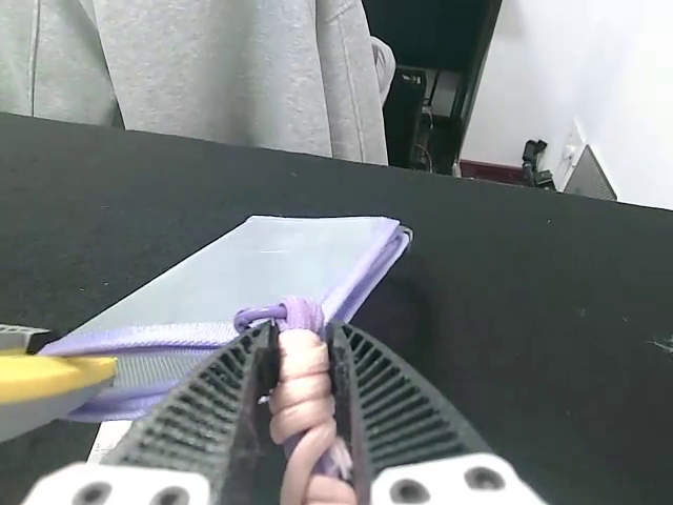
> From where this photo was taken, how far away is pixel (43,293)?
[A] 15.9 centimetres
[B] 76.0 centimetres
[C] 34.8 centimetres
[C]
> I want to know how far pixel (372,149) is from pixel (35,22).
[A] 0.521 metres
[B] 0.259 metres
[A]
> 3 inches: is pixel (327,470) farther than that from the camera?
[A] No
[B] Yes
[B]
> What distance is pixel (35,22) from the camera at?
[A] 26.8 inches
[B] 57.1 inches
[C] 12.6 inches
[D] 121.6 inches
[A]
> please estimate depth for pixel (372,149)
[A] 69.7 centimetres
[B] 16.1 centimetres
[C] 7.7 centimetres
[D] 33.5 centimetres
[A]
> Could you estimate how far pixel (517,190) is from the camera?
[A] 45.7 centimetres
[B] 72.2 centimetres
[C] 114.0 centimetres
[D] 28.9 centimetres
[A]
